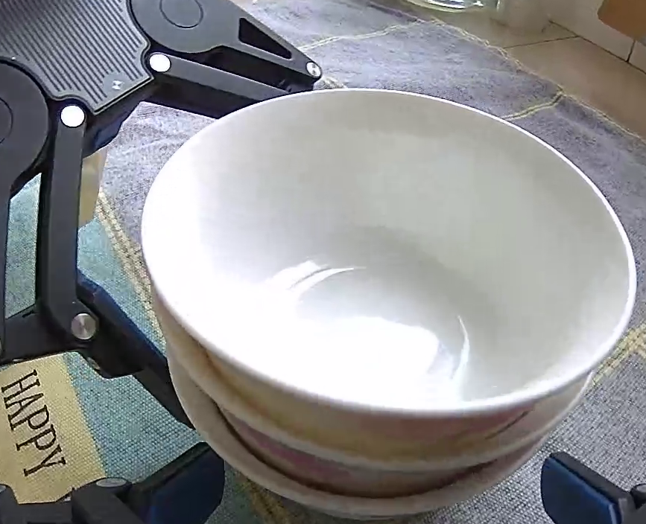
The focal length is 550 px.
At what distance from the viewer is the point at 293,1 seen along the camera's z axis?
46.8 cm

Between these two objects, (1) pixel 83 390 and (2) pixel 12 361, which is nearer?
(2) pixel 12 361

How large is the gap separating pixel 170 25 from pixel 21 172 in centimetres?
7.7

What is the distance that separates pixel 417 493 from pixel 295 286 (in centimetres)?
6.6

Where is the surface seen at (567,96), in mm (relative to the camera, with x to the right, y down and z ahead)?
(165, -119, 348)

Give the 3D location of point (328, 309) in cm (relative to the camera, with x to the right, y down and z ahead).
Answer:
(0.1, 1.2, 14.4)

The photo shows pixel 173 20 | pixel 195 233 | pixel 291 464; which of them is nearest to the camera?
pixel 291 464

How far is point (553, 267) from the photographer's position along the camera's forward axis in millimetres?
126

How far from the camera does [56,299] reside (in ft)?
0.445

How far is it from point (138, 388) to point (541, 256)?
140mm

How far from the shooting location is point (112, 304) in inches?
5.79

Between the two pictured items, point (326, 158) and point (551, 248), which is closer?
point (551, 248)

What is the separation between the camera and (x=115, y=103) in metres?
0.160

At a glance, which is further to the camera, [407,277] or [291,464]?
[407,277]

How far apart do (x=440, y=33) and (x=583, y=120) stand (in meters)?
0.147

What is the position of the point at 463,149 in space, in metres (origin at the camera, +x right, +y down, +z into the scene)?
(0.037, -0.031, 0.145)

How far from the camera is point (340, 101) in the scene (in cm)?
14.5

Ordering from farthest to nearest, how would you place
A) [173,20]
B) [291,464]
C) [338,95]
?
1. [173,20]
2. [338,95]
3. [291,464]

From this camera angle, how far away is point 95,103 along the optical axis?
156 mm

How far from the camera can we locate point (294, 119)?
0.142 metres

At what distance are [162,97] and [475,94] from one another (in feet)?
0.748

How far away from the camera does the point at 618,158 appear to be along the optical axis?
0.298 meters

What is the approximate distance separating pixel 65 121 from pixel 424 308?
117 mm
